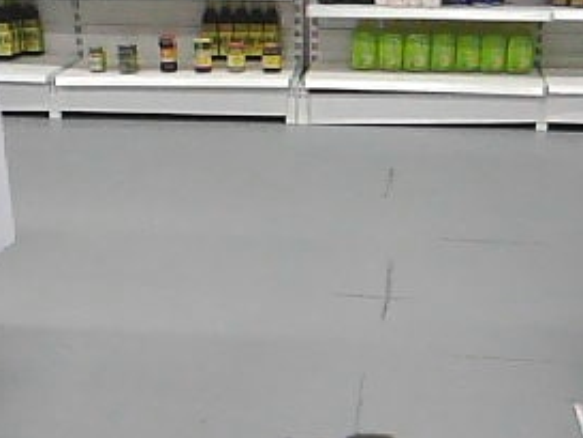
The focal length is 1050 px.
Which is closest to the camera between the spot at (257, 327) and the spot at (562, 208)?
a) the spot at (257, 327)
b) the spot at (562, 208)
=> a
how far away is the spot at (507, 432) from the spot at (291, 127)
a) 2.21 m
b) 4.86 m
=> a
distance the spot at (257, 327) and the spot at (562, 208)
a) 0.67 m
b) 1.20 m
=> b
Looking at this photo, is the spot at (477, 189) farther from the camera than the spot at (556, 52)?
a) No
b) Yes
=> a
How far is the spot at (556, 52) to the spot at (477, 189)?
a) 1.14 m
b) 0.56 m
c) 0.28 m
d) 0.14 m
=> a
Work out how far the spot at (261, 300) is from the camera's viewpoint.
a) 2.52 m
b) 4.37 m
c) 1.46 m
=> a
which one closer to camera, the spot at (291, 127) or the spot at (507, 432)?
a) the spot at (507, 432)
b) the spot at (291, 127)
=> a
